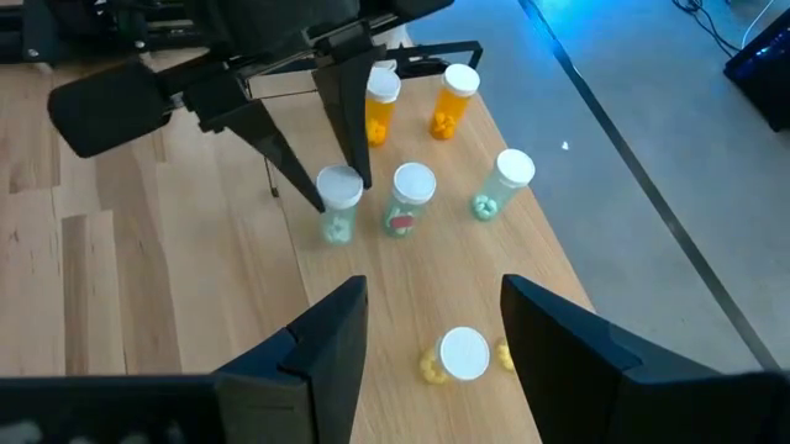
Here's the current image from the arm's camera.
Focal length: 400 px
[request] If the image is rotated 180 degrees, which side of the white cap at x=338, y=183 does the bottle at x=459, y=79 end up on: right or left?
[reply] left
[request] Suppose someone mistakenly exchanged the positions of the bottle at x=459, y=79 and the white cap at x=338, y=183. Would the white cap at x=338, y=183 end up on the right or left of the bottle at x=459, y=79 from this camera's view?
[reply] right
